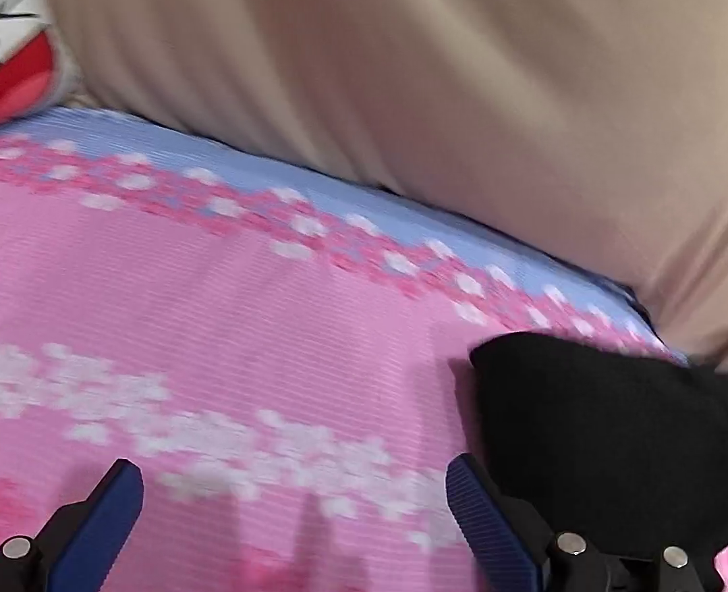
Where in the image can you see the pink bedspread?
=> x=91, y=323
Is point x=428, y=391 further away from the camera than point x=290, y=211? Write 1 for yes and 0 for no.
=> 0
